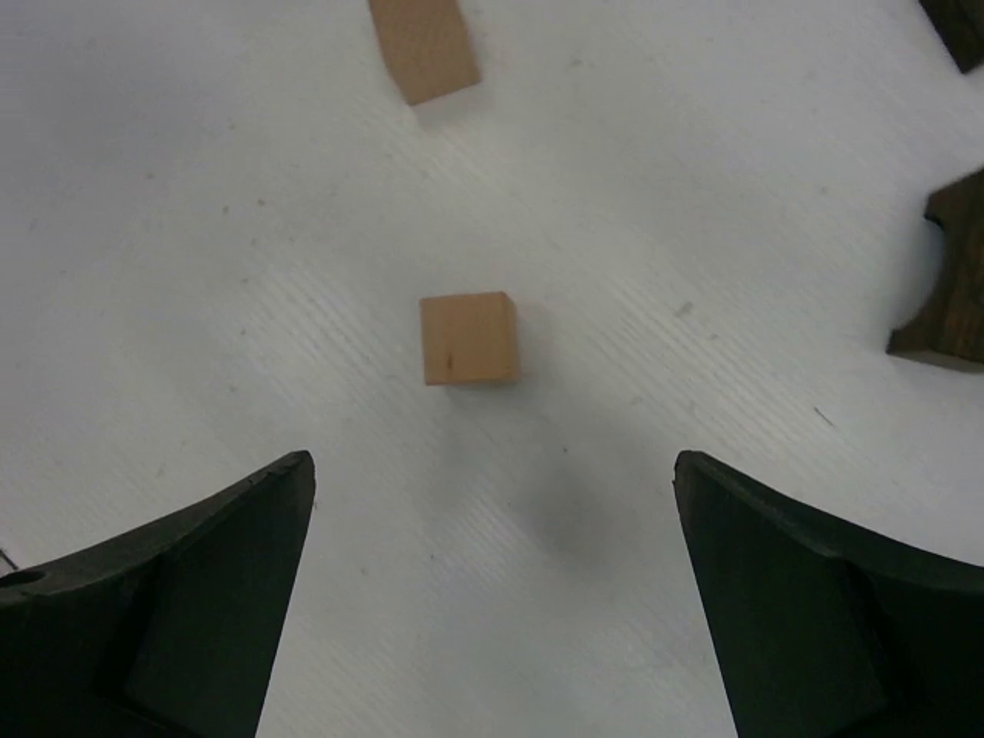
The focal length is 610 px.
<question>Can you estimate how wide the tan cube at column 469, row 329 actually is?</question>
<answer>approx. 3.1 centimeters</answer>
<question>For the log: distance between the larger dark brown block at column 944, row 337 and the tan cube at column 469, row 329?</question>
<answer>approx. 14.8 centimeters</answer>
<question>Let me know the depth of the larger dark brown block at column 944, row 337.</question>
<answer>approx. 18.3 centimeters</answer>
